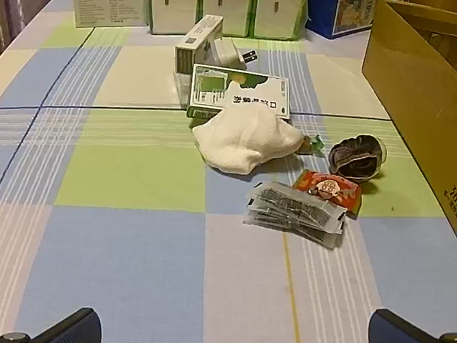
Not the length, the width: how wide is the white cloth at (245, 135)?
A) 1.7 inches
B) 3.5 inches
B)

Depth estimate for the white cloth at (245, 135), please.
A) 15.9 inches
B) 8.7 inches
A)

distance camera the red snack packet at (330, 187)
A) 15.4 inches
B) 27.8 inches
A)

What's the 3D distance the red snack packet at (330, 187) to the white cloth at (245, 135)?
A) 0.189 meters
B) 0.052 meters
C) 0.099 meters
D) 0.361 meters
C)

